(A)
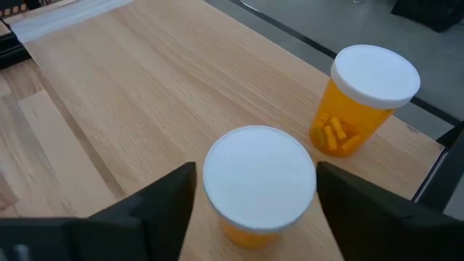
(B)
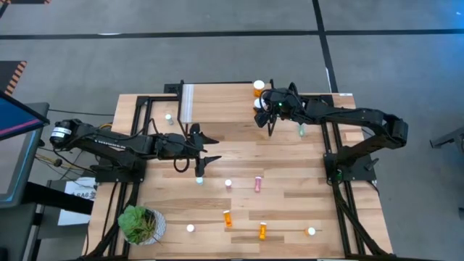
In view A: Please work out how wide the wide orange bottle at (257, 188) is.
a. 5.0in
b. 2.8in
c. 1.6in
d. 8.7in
c
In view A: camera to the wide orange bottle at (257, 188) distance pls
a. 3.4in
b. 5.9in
a
